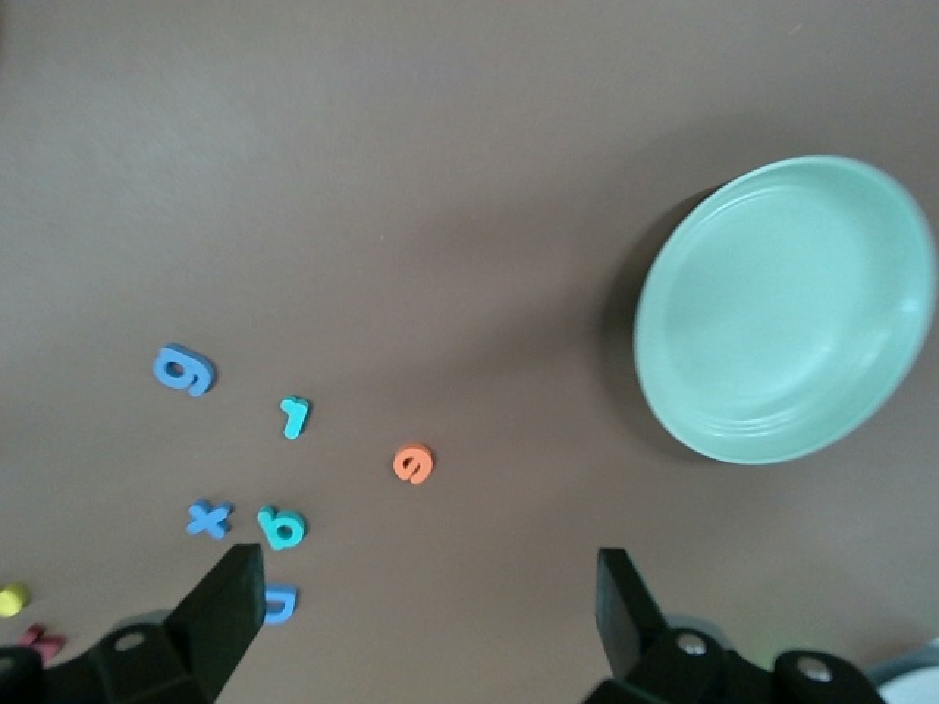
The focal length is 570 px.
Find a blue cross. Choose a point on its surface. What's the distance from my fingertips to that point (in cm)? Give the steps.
Where the fingertips would meet: pixel (435, 561), depth ≈ 16.4 cm
Blue cross: pixel (210, 519), depth ≈ 37.7 cm
Ahead = object depth - fingertip depth = 37.7 - 16.4 = 21.3 cm
Right of the fingertips ≈ -16.5 cm
Down from the fingertips ≈ 5.1 cm
Distance = sqrt(ahead^2 + right^2 + down^2) = sqrt(21.3^2 + (-16.5)^2 + 5.1^2) = 27.4 cm
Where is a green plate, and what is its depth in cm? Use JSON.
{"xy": [784, 316], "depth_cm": 37.5}
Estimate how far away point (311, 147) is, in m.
0.317
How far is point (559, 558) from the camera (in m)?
0.426
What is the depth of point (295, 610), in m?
0.416
